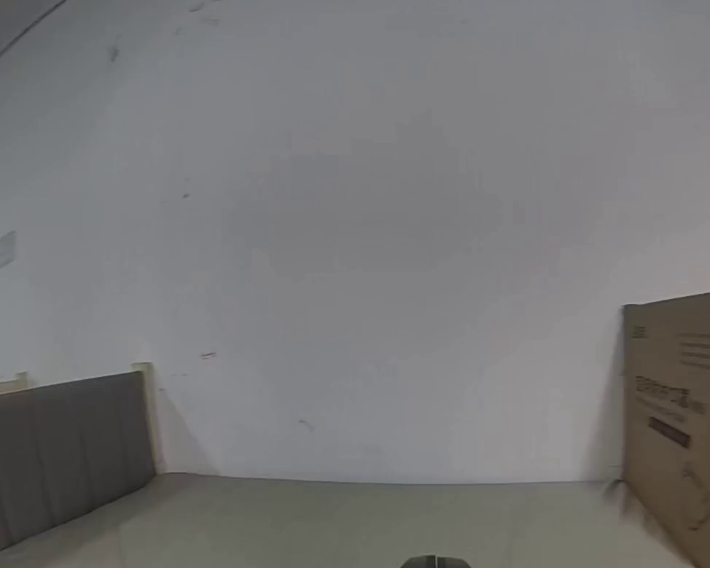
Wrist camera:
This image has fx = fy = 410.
* **the spot at (518, 109) camera range:** 112.3 cm
* **depth order the spot at (250, 146) vs the spot at (319, 482) - farther:** the spot at (250, 146)
* **the spot at (347, 32) depth:** 131.7 cm
* **farther item, the spot at (681, 294) vs the spot at (264, 133):** the spot at (264, 133)
